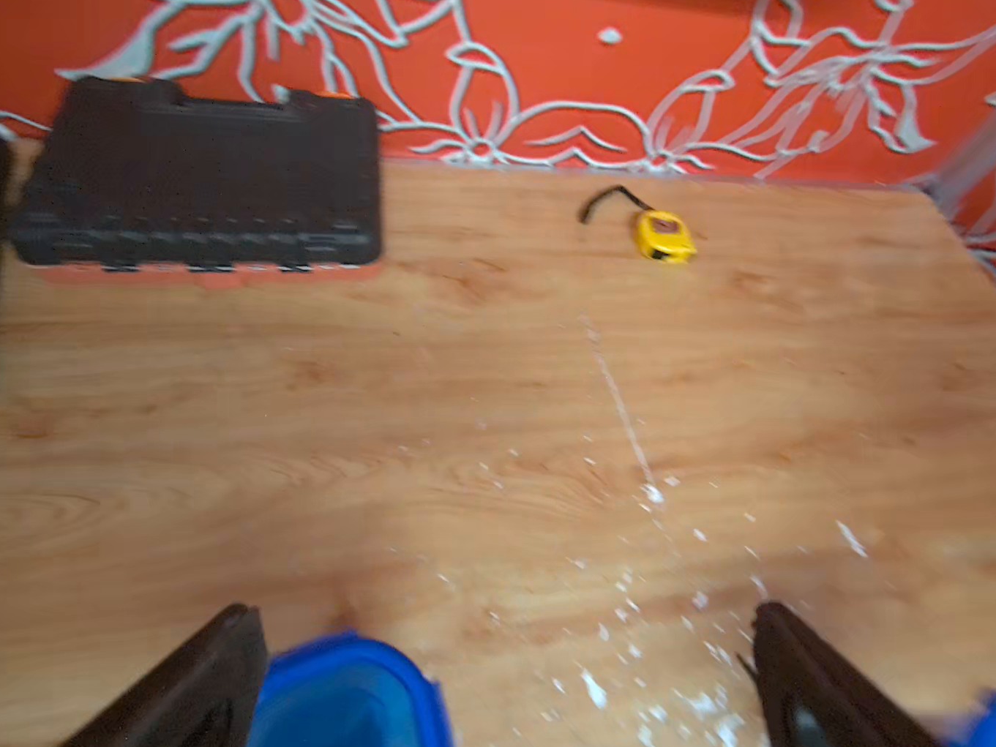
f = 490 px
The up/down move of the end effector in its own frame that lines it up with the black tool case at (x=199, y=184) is 19 mm up.
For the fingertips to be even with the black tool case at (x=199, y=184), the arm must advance 358 mm.
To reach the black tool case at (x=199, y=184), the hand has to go left.
